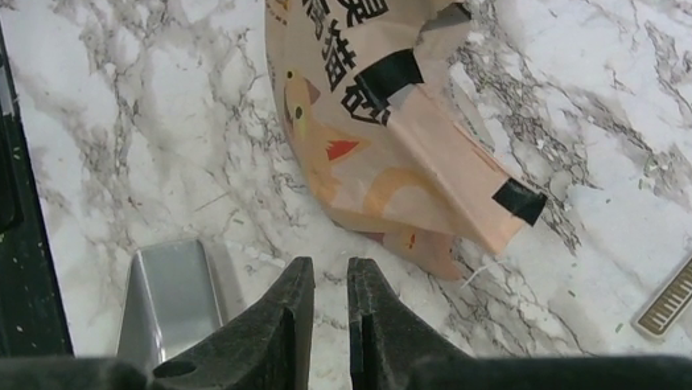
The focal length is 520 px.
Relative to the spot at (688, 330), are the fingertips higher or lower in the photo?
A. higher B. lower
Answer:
A.
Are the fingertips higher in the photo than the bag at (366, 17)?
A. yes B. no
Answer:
B.
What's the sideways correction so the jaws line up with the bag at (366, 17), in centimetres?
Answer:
Right 1.4 cm
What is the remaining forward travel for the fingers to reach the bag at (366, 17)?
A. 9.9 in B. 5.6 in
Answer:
B.
